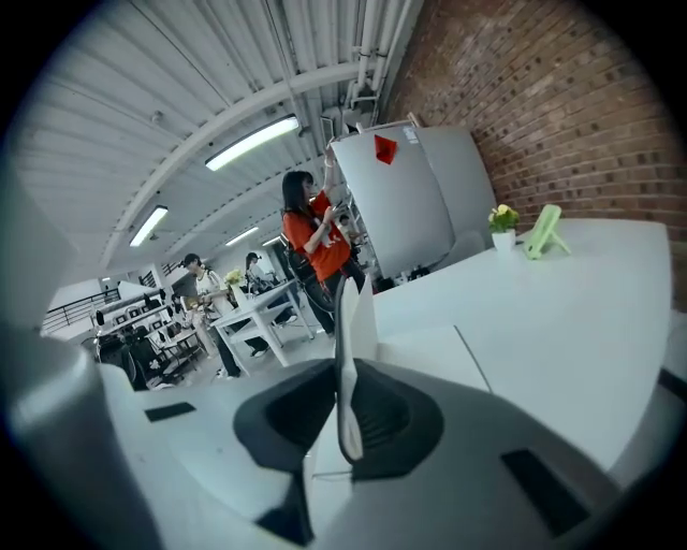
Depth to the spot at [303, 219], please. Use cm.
Roughly 98.3 cm.

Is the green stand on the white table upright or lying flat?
The green stand is propped upright at a slant.

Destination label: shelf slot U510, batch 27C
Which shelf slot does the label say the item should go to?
Slot U510

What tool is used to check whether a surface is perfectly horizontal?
A spirit level

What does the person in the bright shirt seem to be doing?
They are standing with one arm raised to the top edge of a grey partition panel, as if holding or adjusting it.

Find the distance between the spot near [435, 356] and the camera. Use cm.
Roughly 22.6 cm.

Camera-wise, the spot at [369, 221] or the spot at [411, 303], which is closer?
The spot at [411, 303].

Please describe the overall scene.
A gripper is seen close up in front of a white table in a large indoor workspace with a brick wall and a ribbed ceiling. A person in an orange-red shirt stands by grey partition panels, and other people are near tables in the background. A small potted plant with yellow flowers and a green stand sit on the white table.

